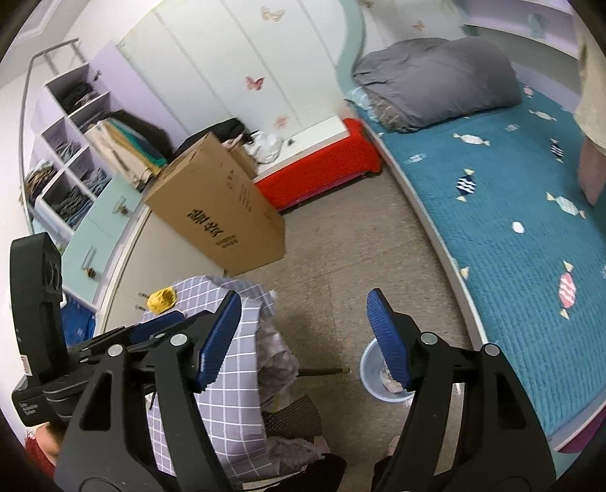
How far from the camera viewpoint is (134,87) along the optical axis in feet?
3.471

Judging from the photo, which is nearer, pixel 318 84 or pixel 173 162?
pixel 173 162

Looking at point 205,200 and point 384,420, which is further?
point 205,200

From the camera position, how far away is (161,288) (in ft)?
3.365

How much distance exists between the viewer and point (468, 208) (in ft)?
1.976

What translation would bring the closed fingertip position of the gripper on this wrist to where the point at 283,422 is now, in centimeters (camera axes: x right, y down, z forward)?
(-6.3, 48.9, 36.1)

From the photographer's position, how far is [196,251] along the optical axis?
137.8 centimetres

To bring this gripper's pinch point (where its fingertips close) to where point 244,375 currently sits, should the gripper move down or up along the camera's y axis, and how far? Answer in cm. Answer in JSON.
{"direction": "down", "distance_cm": 20.7}

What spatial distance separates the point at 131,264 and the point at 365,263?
1.186m

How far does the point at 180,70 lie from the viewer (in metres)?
1.120

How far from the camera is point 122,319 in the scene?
0.745 meters

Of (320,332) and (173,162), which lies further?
(173,162)

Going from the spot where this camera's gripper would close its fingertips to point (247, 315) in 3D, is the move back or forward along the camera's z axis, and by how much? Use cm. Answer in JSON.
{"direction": "forward", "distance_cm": 29.4}

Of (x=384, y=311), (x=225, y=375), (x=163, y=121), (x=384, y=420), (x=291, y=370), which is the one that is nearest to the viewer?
(x=384, y=311)

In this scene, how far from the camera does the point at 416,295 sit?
36.84 inches

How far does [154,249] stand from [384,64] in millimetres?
1618

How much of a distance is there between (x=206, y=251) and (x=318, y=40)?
1544 mm

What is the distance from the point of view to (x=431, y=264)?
0.980m

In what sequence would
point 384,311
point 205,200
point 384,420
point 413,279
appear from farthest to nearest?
point 205,200 > point 413,279 > point 384,420 > point 384,311

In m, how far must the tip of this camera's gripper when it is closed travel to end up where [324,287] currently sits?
1.109

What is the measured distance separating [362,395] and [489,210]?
2.763ft

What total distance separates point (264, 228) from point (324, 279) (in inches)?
17.84

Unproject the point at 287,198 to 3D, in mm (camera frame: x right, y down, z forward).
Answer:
(-121, -233, 1572)

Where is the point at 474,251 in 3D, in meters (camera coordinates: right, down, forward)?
(0.467, 0.050, 0.521)

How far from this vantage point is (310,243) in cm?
144.1

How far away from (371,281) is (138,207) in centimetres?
136.8

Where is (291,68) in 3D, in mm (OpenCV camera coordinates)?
(-88, -1069, 1241)
